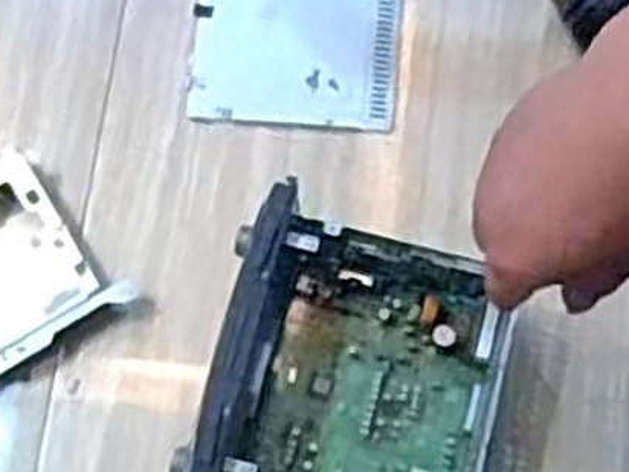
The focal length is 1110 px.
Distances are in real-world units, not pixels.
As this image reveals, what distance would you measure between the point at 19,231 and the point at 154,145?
0.117 meters

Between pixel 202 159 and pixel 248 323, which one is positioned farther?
pixel 202 159

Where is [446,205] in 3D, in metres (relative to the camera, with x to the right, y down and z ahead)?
(0.098, -0.023, 0.817)

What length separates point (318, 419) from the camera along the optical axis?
76.1cm

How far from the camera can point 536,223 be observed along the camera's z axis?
0.413 metres

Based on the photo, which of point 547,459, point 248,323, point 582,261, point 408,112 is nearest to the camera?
point 582,261

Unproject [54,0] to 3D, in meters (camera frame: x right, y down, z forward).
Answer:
(-0.200, -0.181, 0.873)

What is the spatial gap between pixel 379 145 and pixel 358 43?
0.269ft

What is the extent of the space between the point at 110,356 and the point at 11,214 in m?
0.128

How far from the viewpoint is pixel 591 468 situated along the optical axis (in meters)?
0.757

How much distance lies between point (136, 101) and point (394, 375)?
287mm

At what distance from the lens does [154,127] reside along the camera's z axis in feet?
2.783

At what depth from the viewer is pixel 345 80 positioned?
2.790ft

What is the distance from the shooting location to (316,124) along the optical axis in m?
0.845

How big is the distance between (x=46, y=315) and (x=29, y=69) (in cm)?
19.5

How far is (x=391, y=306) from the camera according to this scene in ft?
2.552

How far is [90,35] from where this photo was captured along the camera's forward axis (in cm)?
86.4

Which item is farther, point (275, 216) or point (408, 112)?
point (408, 112)

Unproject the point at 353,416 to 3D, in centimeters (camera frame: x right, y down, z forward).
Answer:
(2.7, 12.4, 76.2)

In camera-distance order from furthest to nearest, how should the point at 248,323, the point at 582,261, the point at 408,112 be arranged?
the point at 408,112 > the point at 248,323 > the point at 582,261

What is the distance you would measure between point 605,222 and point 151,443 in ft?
1.537

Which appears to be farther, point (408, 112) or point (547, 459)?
point (408, 112)

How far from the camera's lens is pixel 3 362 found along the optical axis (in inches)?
30.60
